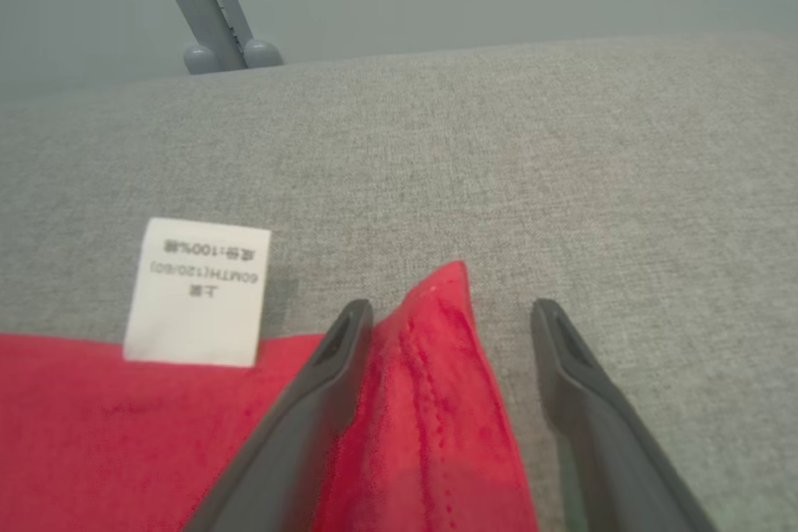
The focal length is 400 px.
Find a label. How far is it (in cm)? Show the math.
Location: (195, 315)
Opposite edges: (188, 363), (204, 222)
Size in pixels = sqrt((204 - 188)^2 + (363 - 222)^2) = 142 px
True size: about 3.2 cm
Distance from the camera = focal length * true size / size in pixels = 400 * 3.2 / 142 = 9.0 cm
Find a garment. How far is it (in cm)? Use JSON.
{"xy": [84, 440], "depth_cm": 8.1}
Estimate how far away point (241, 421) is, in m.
0.084
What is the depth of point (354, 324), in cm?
9.1
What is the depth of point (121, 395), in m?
0.086
